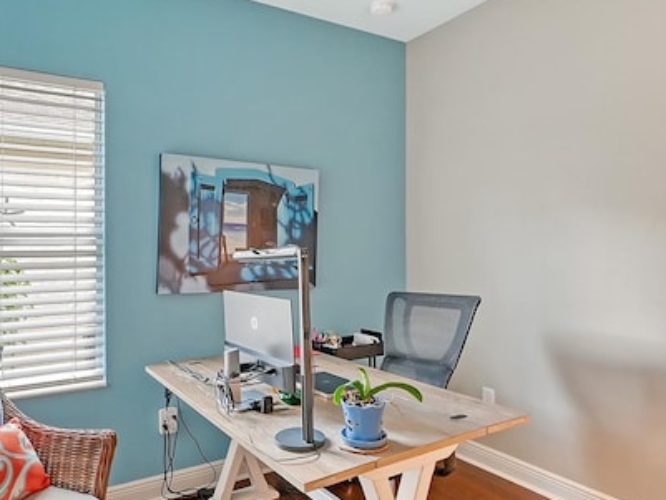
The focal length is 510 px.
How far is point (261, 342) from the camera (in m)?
1.912
